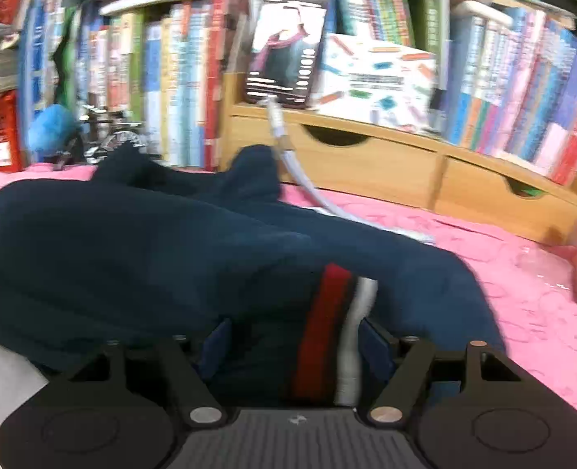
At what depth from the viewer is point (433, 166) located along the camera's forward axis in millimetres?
313

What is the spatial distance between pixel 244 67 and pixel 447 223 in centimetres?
29.5

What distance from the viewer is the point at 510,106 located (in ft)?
0.93

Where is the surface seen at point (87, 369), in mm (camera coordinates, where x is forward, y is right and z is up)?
(65, -55, -36)

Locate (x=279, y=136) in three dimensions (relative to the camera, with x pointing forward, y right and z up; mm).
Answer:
(297, -10, 97)

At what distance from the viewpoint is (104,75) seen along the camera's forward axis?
1.114 feet

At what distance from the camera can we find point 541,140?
302 millimetres

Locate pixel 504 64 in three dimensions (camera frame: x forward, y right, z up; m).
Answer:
(0.256, 0.250, 0.205)

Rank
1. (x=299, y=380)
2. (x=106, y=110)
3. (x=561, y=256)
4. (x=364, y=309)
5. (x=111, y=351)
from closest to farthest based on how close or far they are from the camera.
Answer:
1. (x=111, y=351)
2. (x=299, y=380)
3. (x=364, y=309)
4. (x=561, y=256)
5. (x=106, y=110)

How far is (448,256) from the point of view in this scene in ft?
0.70

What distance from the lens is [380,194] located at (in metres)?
0.34

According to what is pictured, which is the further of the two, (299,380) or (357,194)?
(357,194)

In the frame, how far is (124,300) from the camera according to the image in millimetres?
131

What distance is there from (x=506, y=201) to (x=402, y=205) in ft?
0.45

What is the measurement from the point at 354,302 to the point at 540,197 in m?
0.33

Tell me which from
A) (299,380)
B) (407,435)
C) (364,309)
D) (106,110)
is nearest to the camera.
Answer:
(407,435)

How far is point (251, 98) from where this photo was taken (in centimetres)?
33.6

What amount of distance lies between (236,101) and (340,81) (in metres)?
0.12

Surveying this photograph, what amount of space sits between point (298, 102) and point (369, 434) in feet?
1.13

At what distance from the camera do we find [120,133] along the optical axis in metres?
0.36

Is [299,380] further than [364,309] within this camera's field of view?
No

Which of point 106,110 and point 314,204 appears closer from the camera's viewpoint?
point 314,204

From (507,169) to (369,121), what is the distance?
7.08 inches
